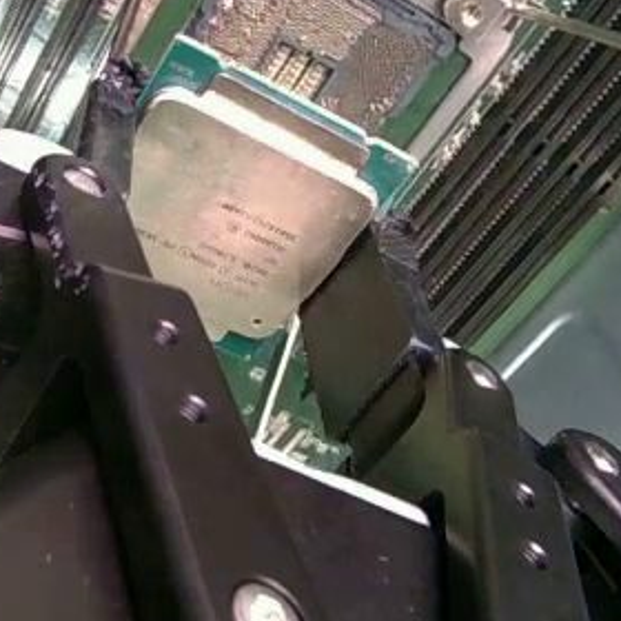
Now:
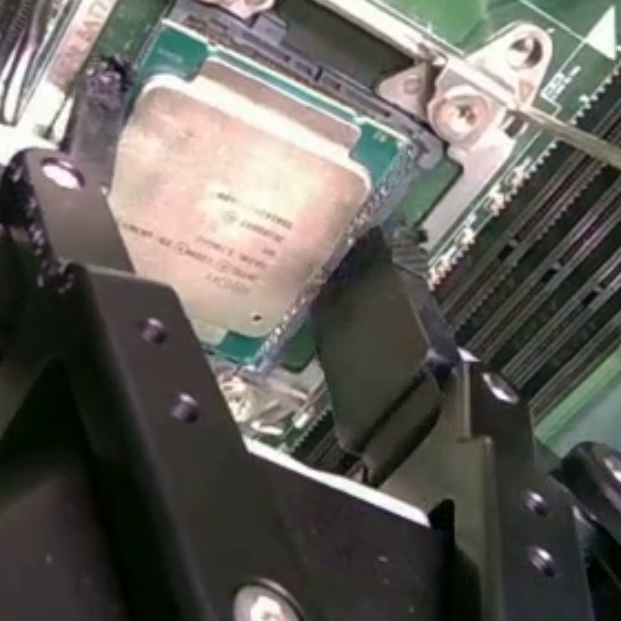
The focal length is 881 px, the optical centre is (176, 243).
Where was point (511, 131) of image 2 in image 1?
[509, 28]
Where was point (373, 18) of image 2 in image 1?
out of view
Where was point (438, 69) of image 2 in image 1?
out of view
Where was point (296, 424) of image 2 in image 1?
hidden
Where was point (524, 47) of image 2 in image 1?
out of view
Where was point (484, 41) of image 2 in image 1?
out of view
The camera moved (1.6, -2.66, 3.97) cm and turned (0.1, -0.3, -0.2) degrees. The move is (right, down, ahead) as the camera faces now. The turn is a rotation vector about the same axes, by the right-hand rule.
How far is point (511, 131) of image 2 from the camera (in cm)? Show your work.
In image 1: (509, 28)
Lens distortion: small
Corrected for the turn = (509, 28) rotated by (-0.1, 0.3, 0.2) degrees = (515, 30)
Shift in y = 30 - 131 = -101 px
Pixels from centre = 30 - 243 = -213 px
Depth = (focal length · move down - pixels from centre · move ahead) / shift = (881 · (-2.66) - (-213) · 3.97) / (-101) = (-2343.46 - (-845.61)) / (-101) = -1497.85 / (-101) = 14.8 cm
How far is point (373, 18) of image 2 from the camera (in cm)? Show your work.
In image 1: out of view, so can't triangulate
Estimated depth ≈ 13.4 cm
